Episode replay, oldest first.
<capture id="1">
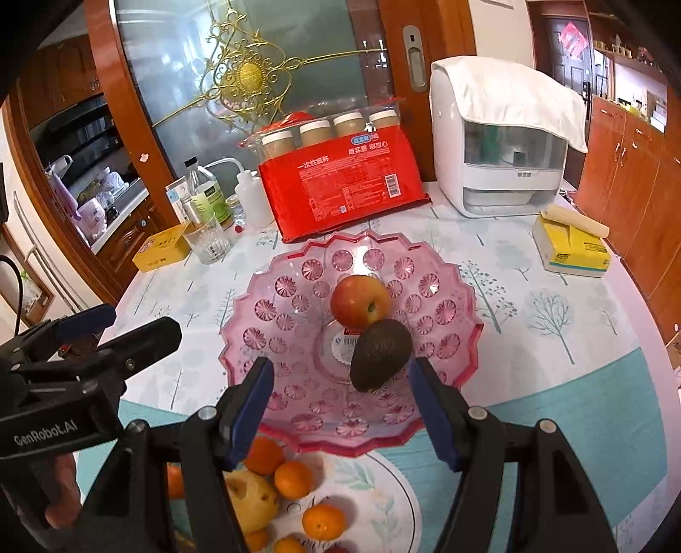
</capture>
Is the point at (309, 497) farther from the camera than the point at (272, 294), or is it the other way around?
the point at (272, 294)
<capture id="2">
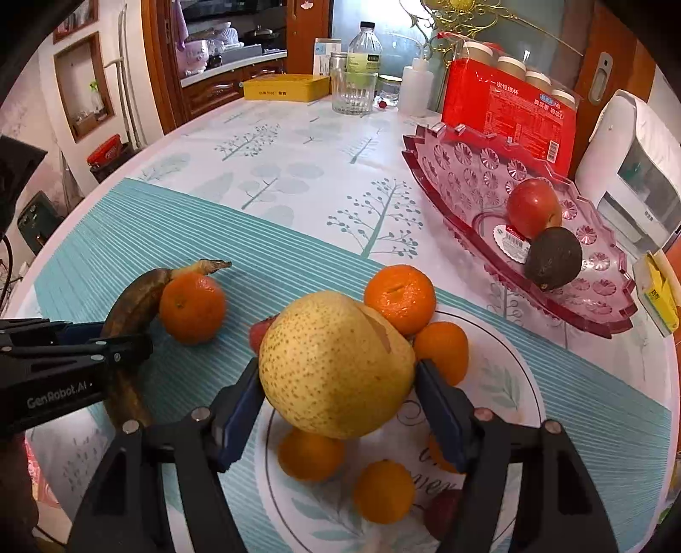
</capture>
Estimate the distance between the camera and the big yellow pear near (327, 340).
9.1 cm
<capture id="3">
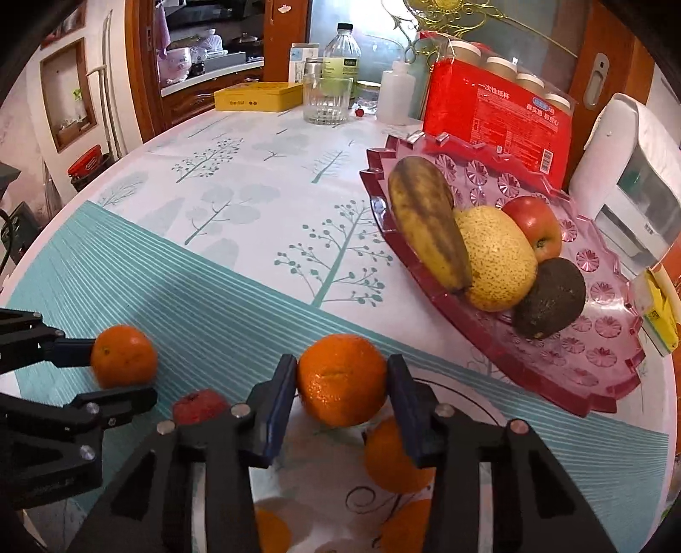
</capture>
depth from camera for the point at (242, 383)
13.4 cm
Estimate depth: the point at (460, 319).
9.0 cm
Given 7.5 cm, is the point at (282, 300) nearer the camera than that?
no
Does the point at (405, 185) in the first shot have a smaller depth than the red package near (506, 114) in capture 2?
no
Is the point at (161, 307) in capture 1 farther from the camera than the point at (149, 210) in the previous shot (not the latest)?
yes
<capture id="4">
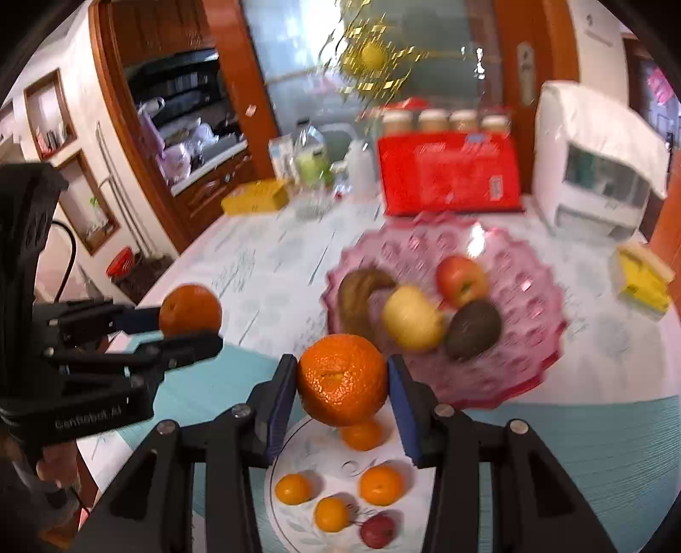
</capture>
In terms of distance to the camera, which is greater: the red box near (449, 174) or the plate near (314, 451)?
the red box
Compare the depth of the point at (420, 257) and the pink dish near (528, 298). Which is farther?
the point at (420, 257)
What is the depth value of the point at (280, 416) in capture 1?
21.2 cm
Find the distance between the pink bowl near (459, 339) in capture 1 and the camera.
23.0 cm
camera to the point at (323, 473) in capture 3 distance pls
11.1 cm
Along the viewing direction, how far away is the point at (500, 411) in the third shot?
13.5 cm
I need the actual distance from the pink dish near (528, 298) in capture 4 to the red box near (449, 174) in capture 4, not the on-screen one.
26.3 cm
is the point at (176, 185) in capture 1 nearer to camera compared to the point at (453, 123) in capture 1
no
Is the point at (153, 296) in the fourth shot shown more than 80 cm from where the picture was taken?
no
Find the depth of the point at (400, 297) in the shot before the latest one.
17.9 cm
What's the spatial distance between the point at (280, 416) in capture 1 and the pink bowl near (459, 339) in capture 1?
18.2 cm
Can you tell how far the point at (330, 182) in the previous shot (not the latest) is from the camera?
25.4 cm
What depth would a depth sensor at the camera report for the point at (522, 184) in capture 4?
46.5 cm
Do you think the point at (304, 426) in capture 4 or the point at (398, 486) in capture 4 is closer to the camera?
the point at (398, 486) in capture 4
